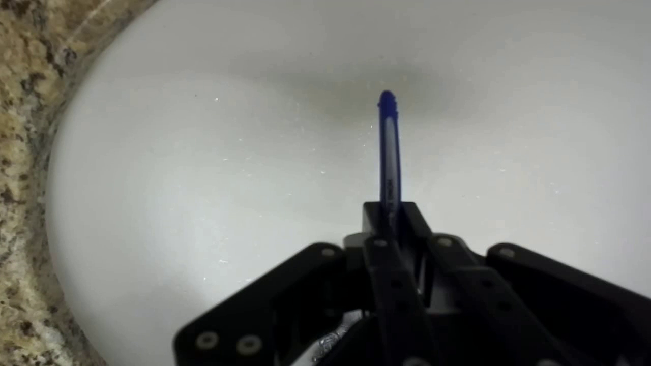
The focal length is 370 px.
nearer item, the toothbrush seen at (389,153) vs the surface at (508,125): The toothbrush seen at (389,153).
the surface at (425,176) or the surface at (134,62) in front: The surface at (134,62).
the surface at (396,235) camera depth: 16 cm.
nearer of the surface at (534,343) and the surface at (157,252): The surface at (534,343).
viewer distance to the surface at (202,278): 23 cm.
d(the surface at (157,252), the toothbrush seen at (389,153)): 15 cm.
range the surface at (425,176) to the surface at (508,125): 5 cm.
